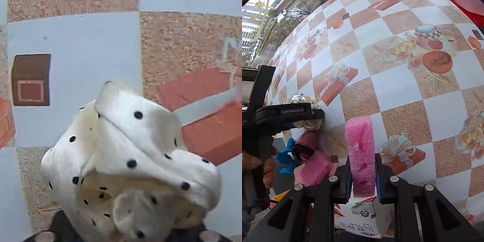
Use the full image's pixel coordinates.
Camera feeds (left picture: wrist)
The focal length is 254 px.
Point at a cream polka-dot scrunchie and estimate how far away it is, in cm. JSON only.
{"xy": [133, 174], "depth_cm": 7.4}
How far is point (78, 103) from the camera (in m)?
0.118
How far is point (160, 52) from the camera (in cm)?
11.6
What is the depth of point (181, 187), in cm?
7.3
